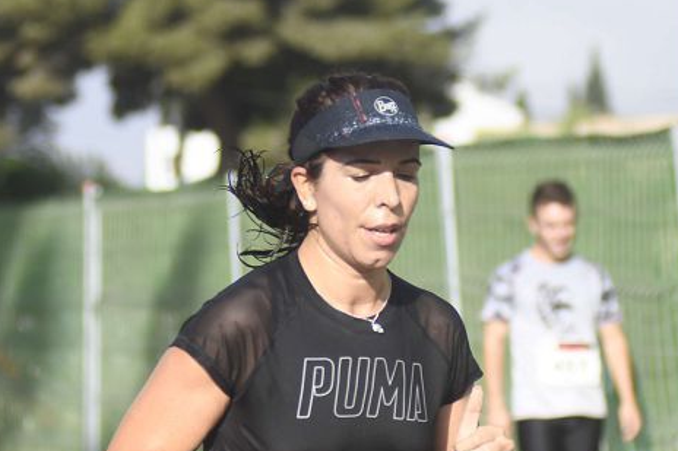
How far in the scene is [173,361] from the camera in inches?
171

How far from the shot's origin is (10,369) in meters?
16.6

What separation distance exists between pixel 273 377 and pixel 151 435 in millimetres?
260

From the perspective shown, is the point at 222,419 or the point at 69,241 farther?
the point at 69,241

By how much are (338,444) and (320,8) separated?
34.3 meters

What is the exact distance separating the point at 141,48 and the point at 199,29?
103cm

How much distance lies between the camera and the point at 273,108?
4088cm

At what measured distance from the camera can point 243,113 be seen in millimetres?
41264

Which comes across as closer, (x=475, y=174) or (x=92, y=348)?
(x=475, y=174)

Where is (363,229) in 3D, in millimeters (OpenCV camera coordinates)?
(46, 9, 4414)

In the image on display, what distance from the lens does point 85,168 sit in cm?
7303

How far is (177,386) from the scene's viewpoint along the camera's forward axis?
434 cm

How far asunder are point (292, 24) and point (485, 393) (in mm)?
27995

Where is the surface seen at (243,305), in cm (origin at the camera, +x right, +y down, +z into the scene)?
(-18, 15, 440)

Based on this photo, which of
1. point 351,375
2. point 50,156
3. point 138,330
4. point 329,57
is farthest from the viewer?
point 50,156

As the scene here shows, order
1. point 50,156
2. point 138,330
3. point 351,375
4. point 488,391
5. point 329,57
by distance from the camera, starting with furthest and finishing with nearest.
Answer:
1. point 50,156
2. point 329,57
3. point 138,330
4. point 488,391
5. point 351,375

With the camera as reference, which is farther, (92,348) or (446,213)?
(92,348)

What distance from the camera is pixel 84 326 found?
15.5m

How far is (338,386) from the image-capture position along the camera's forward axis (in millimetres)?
4383

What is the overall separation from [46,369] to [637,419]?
686 centimetres

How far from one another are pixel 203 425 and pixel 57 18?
35.2 meters

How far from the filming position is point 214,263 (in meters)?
14.1

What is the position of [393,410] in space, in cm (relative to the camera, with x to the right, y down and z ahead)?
(11, 36, 445)
